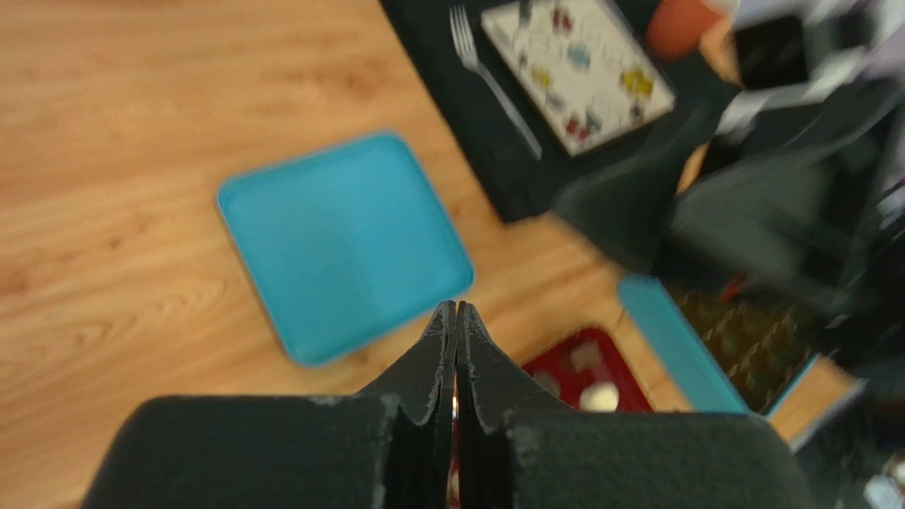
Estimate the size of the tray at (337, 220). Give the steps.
True size ≈ 18.9 cm
Opposite edges: (254, 282), (437, 198)
Apparent size = √((437 − 254)² + (282 − 198)²) = 201 px
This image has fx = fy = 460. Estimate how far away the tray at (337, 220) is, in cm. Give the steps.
Distance = focal length × true size / apparent size = 460 × 18.9 / 201 = 43.3 cm
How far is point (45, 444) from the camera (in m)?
0.315
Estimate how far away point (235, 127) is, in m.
0.438
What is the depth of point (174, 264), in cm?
38.0
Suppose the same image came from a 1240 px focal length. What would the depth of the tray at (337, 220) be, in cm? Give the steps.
Distance = focal length × true size / apparent size = 1240 × 18.9 / 201 = 116.6 cm
